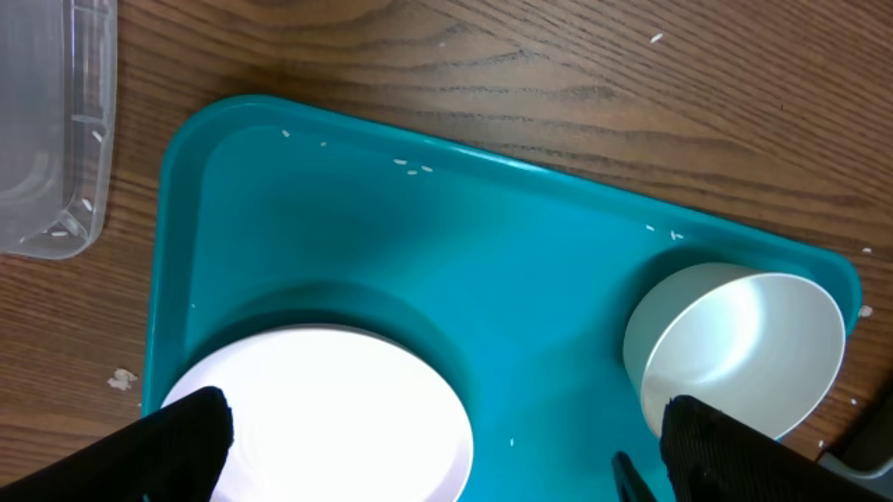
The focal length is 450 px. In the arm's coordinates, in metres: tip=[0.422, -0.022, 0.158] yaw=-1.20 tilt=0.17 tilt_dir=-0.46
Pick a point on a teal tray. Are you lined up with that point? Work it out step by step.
Teal tray: pixel (489, 258)
Spot straight below the gripper: (409, 215)
Error right in the image: about 0.044 m
Error up in the image: about -0.027 m
Image right, in the arm's axes = (cos(yaw), sin(yaw)) = (cos(-1.20), sin(-1.20)) = (0.362, -0.932)
Image up, in the arm's axes = (-sin(yaw), cos(yaw)) = (0.932, 0.362)
Move = error right * image right + error up * image up = 0.044 * (0.362, -0.932) + (-0.027) * (0.932, 0.362) = (-0.009, -0.051) m
New position = tip + move = (0.422, -0.022) + (-0.009, -0.051) = (0.413, -0.073) m
Length of the move = sqrt((-0.009)^2 + (-0.051)^2) = 0.052 m
Lined up (within 0.02 m)? 0.052 >= 0.02, so no
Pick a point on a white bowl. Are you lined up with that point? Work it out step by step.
White bowl: pixel (736, 332)
Spot straight below the gripper: (409, 215)
Error right in the image: about 0.207 m
Error up in the image: about -0.080 m
Image right, in the arm's axes = (cos(yaw), sin(yaw)) = (cos(-1.20), sin(-1.20)) = (0.362, -0.932)
Image up, in the arm's axes = (-sin(yaw), cos(yaw)) = (0.932, 0.362)
Move = error right * image right + error up * image up = 0.207 * (0.362, -0.932) + (-0.080) * (0.932, 0.362) = (0.000, -0.222) m
New position = tip + move = (0.422, -0.022) + (0.000, -0.222) = (0.422, -0.244) m
Length of the move = sqrt(0.000^2 + (-0.222)^2) = 0.222 m
Lined up (within 0.02 m)? 0.222 >= 0.02, so no
